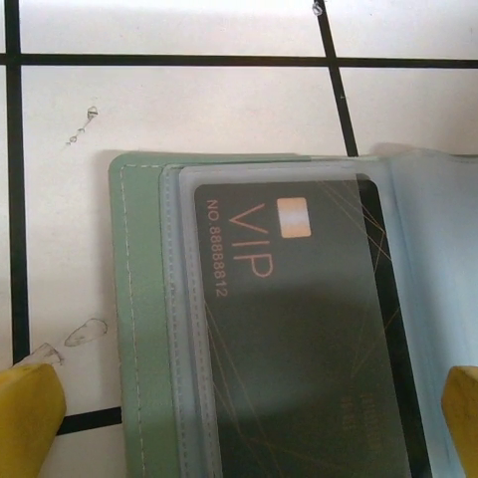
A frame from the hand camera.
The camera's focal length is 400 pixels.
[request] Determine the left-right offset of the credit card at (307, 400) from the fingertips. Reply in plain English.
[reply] The lateral move that lines the hand up with the credit card at (307, 400) is 1.4 cm right.
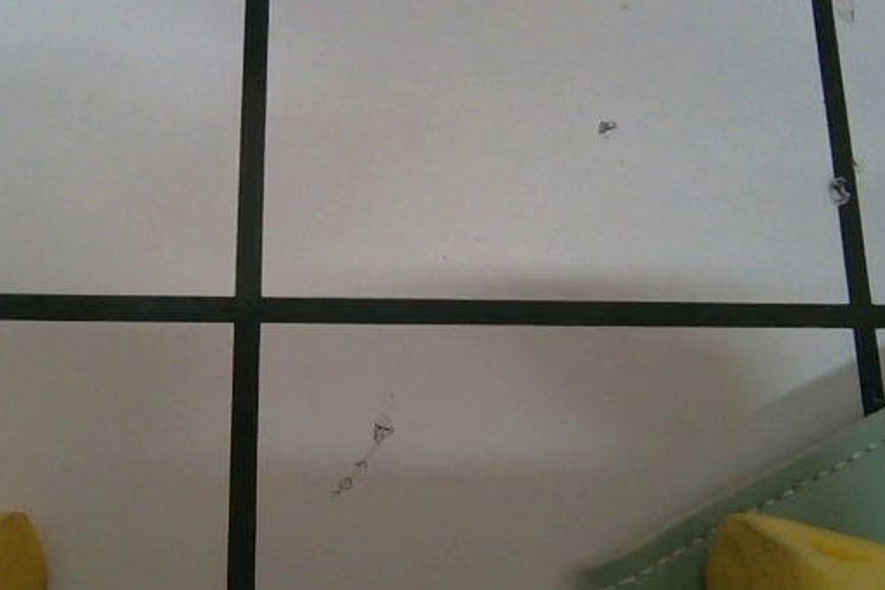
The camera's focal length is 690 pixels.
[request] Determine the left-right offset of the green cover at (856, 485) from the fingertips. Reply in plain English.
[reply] The lateral move that lines the hand up with the green cover at (856, 485) is 7.0 cm right.
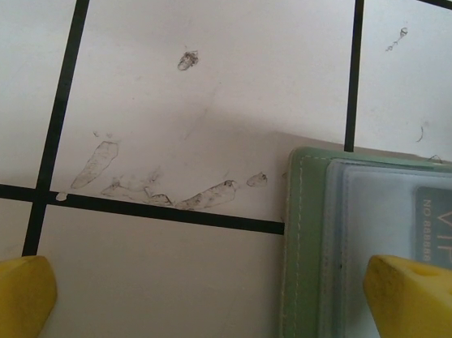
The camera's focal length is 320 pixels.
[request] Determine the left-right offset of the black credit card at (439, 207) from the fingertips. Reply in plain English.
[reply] The lateral move that lines the hand up with the black credit card at (439, 207) is 7.7 cm right.
